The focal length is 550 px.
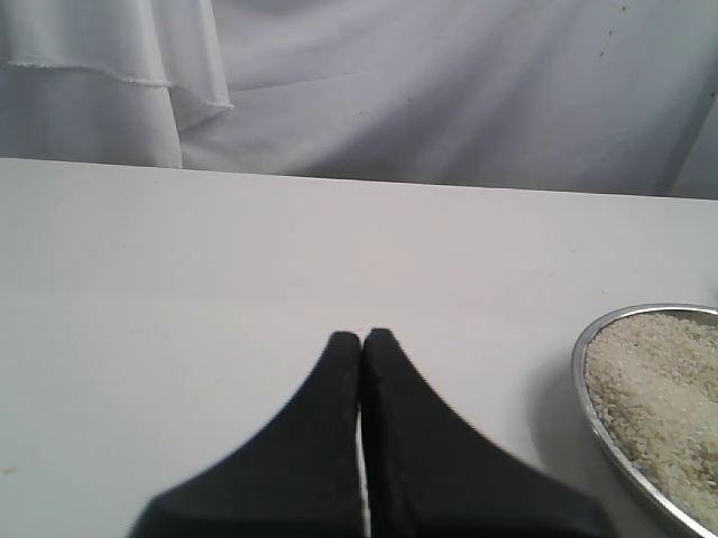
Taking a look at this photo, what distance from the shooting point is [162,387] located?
14.84 inches

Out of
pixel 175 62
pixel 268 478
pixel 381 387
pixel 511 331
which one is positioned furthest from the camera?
pixel 175 62

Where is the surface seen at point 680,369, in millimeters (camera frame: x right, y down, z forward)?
(214, 83, 369)

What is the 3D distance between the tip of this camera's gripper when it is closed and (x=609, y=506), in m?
0.260

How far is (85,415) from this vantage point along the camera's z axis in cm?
35.7

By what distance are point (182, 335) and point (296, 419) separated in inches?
14.27

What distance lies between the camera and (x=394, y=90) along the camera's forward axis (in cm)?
79.6

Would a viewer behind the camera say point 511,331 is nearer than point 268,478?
No

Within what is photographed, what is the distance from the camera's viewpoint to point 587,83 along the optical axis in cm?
81.1

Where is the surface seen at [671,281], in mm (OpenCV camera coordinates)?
(287, 35, 510)

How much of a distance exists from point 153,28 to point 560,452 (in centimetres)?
60.3

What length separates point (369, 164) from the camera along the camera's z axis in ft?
2.833

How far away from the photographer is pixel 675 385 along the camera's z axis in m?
0.358

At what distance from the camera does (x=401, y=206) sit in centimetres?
60.7

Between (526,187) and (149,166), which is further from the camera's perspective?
(526,187)

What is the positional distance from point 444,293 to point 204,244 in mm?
229

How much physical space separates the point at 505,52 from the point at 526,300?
0.449 meters

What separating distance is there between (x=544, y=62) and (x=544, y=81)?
2.8 cm

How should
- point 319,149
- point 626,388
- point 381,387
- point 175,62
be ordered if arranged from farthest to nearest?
1. point 319,149
2. point 175,62
3. point 626,388
4. point 381,387

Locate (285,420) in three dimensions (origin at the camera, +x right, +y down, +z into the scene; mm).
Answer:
(-10, 25, 79)

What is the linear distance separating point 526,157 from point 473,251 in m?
0.406

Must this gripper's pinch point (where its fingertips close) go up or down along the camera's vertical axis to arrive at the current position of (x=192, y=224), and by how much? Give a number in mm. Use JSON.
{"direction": "up", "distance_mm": 51}

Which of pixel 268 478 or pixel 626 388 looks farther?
pixel 626 388

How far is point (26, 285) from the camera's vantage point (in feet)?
1.524

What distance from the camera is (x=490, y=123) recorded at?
2.769 ft

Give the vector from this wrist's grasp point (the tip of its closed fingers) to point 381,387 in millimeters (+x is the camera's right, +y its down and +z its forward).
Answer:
(3, -8, -28)

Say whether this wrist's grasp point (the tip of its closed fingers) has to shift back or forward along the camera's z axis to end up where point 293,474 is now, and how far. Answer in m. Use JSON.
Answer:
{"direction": "back", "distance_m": 0.056}
